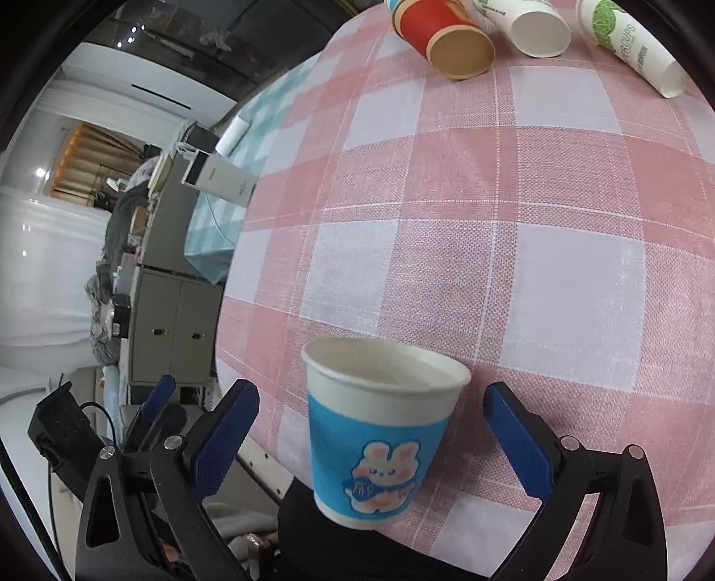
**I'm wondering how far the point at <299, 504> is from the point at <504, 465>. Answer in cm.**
I'd say 18.9cm.

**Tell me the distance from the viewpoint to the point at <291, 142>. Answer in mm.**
Roughly 276mm.

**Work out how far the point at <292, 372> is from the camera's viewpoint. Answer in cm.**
It's roughly 21.1cm from the lens.

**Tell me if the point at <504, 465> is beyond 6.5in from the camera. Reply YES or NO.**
NO

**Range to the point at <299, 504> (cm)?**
It's 20.1cm away.

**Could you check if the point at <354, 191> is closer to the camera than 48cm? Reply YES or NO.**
YES

